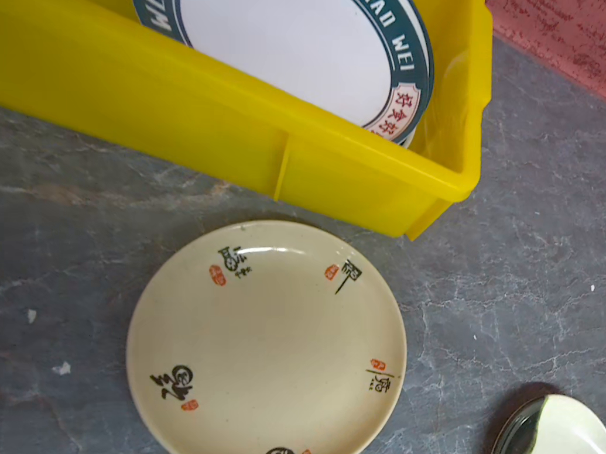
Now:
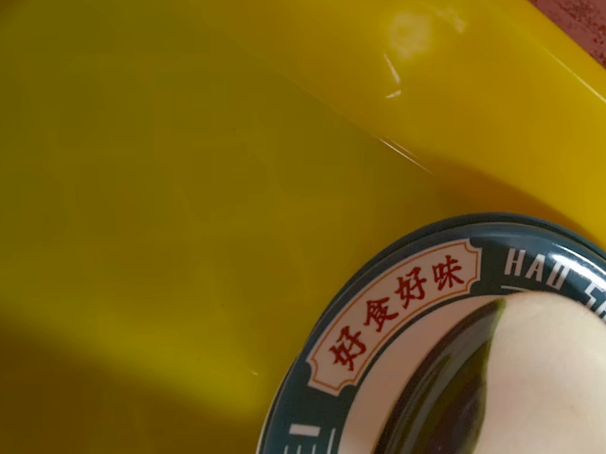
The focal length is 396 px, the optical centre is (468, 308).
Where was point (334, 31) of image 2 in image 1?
out of view
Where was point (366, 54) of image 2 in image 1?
out of view
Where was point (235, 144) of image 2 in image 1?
out of view
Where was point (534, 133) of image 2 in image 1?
out of view
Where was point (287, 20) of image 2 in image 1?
out of view
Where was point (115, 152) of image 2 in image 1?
out of view
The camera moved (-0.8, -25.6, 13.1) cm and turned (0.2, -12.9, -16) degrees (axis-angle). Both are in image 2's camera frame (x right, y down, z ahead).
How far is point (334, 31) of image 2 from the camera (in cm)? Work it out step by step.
Match in image 1: out of view, so can't triangulate
Estimated depth ≈ 15.0 cm
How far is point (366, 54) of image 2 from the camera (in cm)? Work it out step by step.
Match in image 1: out of view, so can't triangulate
Estimated depth ≈ 15.4 cm
